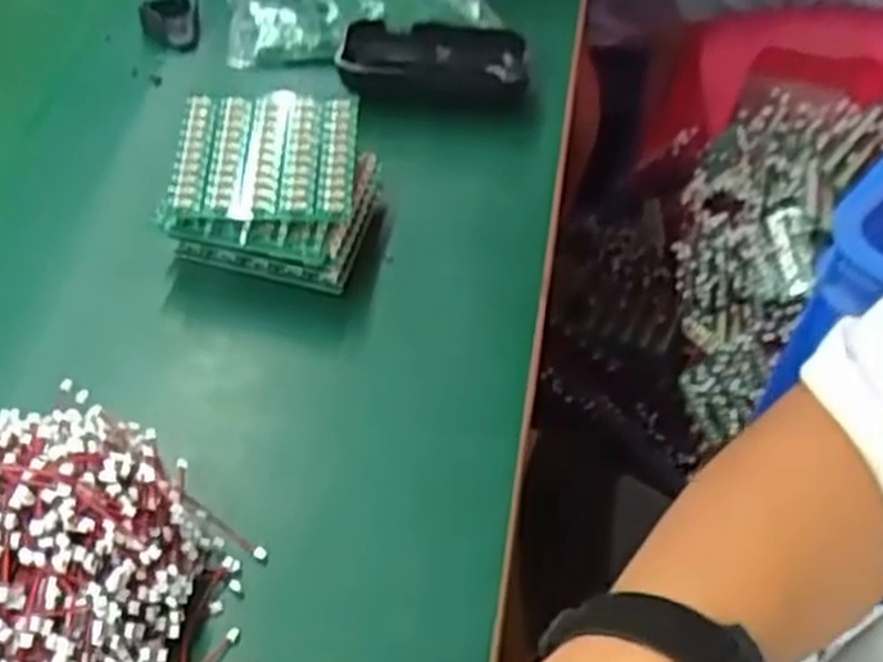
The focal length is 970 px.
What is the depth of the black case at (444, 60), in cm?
58.0
